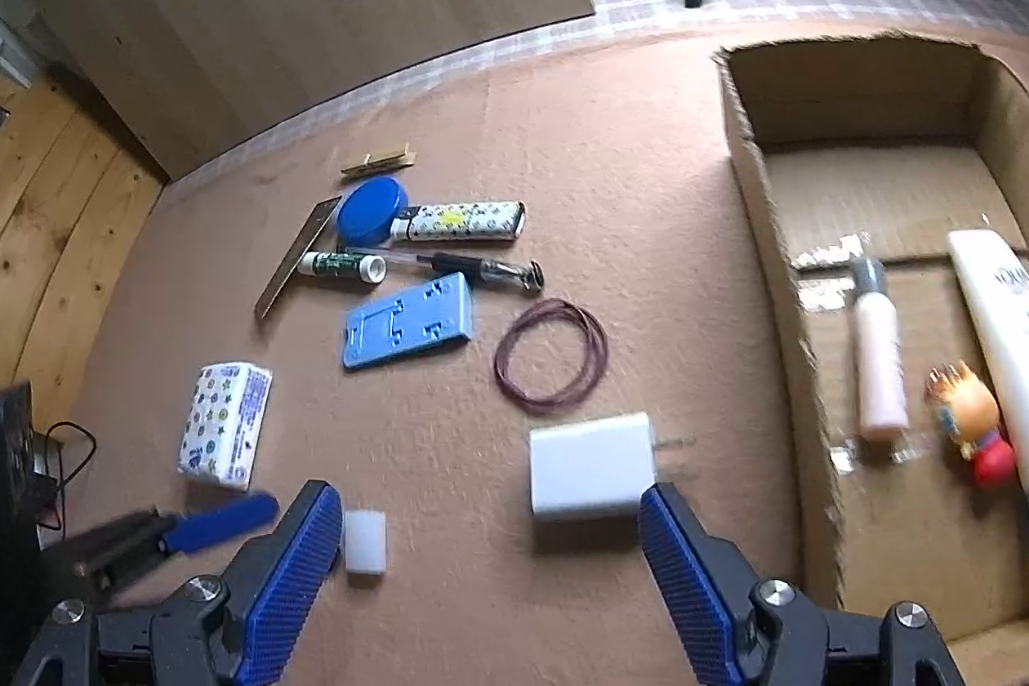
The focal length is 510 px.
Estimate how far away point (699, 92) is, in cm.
25.8
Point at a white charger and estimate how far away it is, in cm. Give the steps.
Pixel: (592, 476)
Opposite edges: (589, 421), (594, 519)
Apparent span = sqrt((594 - 589)**2 + (519 - 421)**2) = 98 px
Physical span ~ 3.7 cm
Distance from the camera = focal length * physical span / apparent span = 510 * 3.7 / 98 = 19.3 cm
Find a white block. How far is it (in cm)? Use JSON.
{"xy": [365, 543], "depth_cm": 22.0}
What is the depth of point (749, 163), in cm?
17.2
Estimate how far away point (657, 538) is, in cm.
10.1
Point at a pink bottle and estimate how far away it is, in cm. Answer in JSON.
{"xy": [878, 370], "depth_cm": 14.4}
